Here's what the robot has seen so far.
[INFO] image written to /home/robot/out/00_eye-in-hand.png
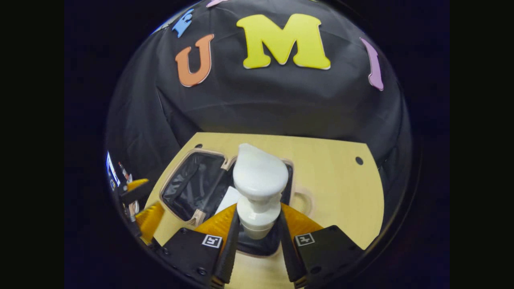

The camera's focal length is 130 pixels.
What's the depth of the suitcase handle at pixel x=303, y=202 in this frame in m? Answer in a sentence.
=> In camera coordinates, the suitcase handle at pixel x=303, y=202 has a depth of 0.330 m.
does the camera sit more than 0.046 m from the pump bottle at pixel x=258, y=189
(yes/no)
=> yes
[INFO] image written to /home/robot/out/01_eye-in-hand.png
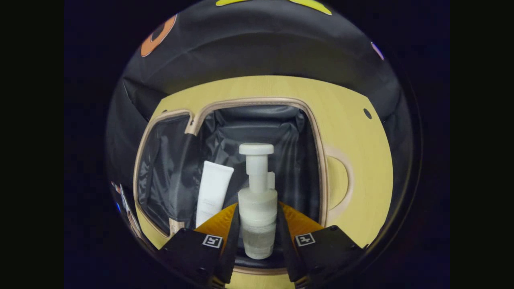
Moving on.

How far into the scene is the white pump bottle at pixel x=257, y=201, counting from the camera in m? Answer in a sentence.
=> In this image, the depth of the white pump bottle at pixel x=257, y=201 is roughly 0.104 m.
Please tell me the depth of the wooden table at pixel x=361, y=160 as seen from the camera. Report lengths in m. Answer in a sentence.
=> From the viewpoint of this photo, the wooden table at pixel x=361, y=160 is 0.234 m away.
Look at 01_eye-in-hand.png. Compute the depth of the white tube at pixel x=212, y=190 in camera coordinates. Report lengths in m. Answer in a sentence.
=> Looking through the camera, the white tube at pixel x=212, y=190 is about 0.192 m away.
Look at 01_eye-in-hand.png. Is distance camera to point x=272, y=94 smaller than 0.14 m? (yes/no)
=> no
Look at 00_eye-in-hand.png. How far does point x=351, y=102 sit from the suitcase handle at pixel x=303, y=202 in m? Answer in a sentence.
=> A straight line from the suitcase handle at pixel x=303, y=202 to point x=351, y=102 would be 0.478 m long.
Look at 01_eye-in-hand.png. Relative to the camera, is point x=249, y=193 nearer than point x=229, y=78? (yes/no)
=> yes
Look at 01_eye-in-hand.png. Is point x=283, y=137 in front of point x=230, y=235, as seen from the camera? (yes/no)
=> no
